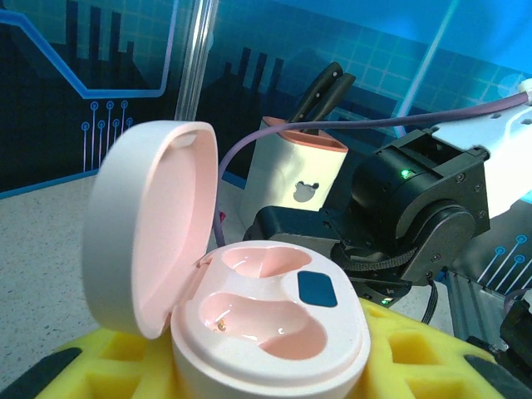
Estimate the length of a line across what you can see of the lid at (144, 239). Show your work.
True span ≈ 3.9 cm
Endpoints: (127, 331), (167, 121)
Span in the image = √((167 − 127)² + (331 − 121)²) = 214 px
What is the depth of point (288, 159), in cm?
51.3
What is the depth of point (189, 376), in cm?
5.5
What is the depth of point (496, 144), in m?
0.195
